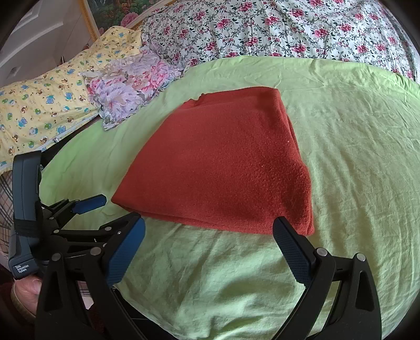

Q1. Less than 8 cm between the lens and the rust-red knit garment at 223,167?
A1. No.

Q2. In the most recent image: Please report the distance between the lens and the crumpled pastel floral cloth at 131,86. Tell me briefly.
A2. The camera is 48.0 cm from the crumpled pastel floral cloth at 131,86.

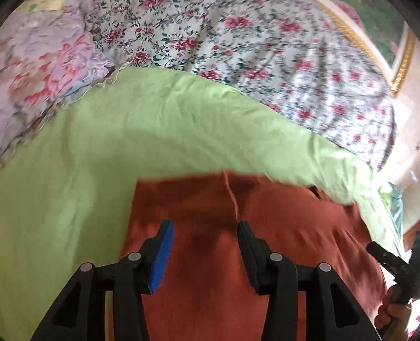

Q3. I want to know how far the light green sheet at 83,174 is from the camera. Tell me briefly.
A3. Roughly 16.6 cm.

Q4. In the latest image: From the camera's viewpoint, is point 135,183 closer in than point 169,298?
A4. No.

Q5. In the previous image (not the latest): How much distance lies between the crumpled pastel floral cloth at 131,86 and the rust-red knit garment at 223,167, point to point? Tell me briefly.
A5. Around 53.3 cm, point to point.

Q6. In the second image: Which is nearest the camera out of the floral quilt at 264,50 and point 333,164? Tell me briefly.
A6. The closer one is the floral quilt at 264,50.

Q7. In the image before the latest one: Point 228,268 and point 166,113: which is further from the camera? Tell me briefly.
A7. Looks like point 166,113.

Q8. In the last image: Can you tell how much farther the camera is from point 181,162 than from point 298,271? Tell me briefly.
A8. Approximately 17.1 cm.

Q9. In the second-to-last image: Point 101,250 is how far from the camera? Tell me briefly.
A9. It's roughly 6.4 cm from the lens.

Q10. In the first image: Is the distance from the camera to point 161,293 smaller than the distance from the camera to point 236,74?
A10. Yes.

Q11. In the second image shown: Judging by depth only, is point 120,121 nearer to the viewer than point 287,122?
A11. Yes.

